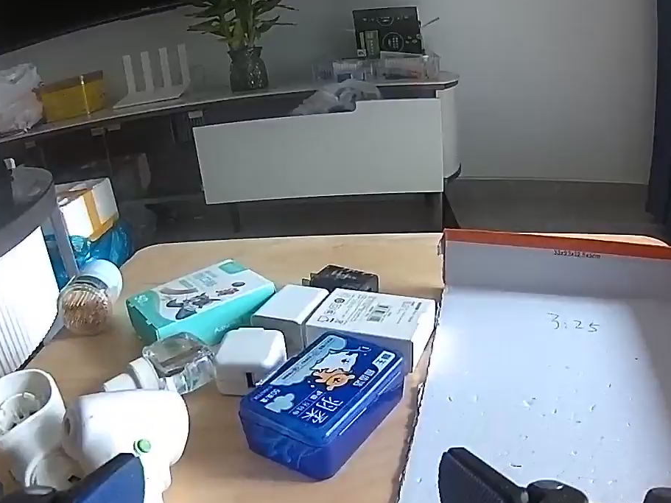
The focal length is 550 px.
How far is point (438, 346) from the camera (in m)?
0.362
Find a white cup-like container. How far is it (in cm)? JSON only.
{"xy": [35, 437], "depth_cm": 25.2}
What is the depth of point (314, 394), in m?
0.279
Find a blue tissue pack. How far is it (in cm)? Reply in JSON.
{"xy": [322, 403], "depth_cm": 27.2}
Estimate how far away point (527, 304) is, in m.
0.390
